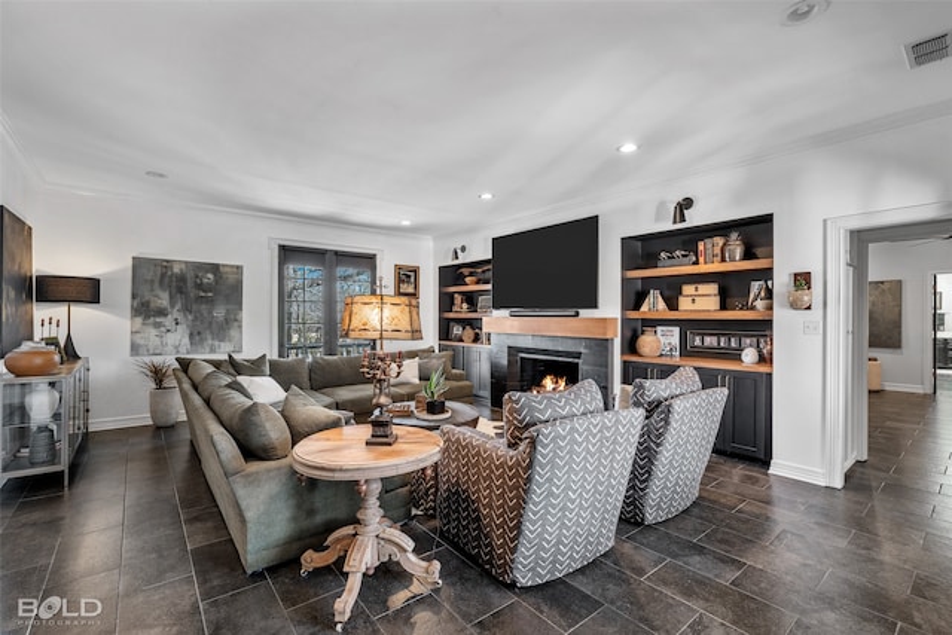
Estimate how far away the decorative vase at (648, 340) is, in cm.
468.8
